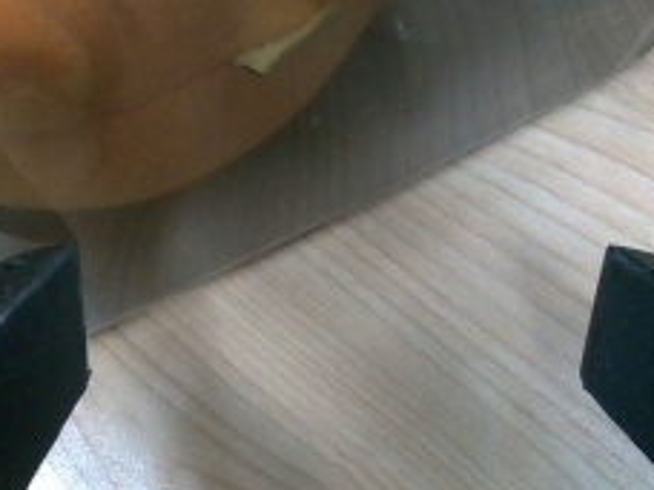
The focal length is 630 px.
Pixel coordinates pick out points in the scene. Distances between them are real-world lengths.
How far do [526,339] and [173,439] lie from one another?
7.4 centimetres

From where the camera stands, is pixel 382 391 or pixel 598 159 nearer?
pixel 382 391

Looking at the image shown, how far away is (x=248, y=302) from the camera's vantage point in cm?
13.5

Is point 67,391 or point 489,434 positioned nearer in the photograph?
point 67,391

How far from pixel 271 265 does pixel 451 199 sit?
44mm

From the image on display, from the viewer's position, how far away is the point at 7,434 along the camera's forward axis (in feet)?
0.228

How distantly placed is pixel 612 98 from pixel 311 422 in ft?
0.348

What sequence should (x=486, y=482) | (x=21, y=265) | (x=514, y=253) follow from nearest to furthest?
(x=21, y=265) < (x=486, y=482) < (x=514, y=253)

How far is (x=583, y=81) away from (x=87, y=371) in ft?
0.430

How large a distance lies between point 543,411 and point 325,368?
1.67 inches

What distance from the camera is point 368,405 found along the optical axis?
124 millimetres

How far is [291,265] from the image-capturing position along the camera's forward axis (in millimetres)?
139

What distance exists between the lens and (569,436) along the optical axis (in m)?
0.121

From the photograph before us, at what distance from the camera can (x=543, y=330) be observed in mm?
130

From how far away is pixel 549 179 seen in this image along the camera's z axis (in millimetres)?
147

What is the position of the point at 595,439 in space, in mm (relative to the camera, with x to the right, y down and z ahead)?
(50, 36, 120)

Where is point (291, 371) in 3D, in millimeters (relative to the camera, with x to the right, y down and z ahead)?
(-8, 26, 128)

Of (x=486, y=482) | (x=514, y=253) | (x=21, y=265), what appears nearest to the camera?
(x=21, y=265)

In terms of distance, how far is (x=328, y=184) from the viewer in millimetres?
139

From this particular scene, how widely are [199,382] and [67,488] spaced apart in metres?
0.033

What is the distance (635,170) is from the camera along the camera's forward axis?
0.147m

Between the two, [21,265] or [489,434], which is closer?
[21,265]

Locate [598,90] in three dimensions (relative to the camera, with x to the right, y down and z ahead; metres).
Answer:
(0.066, -0.038, 0.158)
